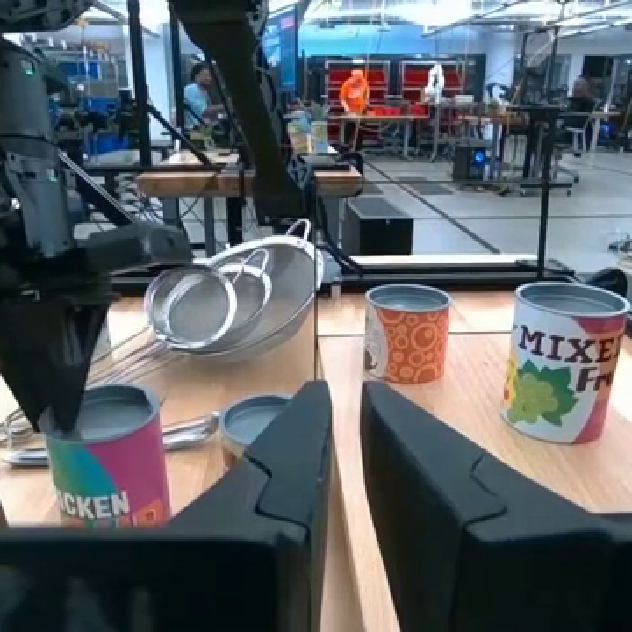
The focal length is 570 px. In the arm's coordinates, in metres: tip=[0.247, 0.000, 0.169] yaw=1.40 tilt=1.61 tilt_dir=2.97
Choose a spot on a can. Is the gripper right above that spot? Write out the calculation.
Can: pixel (571, 315)
Going straight down, the gripper lands: below the picture
Offset right in the picture: about 0.143 m
Offset up in the picture: about 0.207 m
Picture right, in the arm's axes = (cos(yaw), sin(yaw)) = (cos(1.40), sin(1.40)) = (0.170, 0.985)
Picture up, in the arm's axes = (-sin(yaw), cos(yaw)) = (-0.985, 0.170)
Move = offset right * picture right + offset up * picture up = 0.143 * (0.170, 0.985) + 0.207 * (-0.985, 0.170) = (-0.180, 0.176) m
Target = tip + move = (0.247, 0.000) + (-0.180, 0.176) = (0.067, 0.176) m
Distance to move = sqrt((-0.180)^2 + 0.176^2) = 0.252 m
Lined up (within 0.02 m)? 0.252 >= 0.02, so no
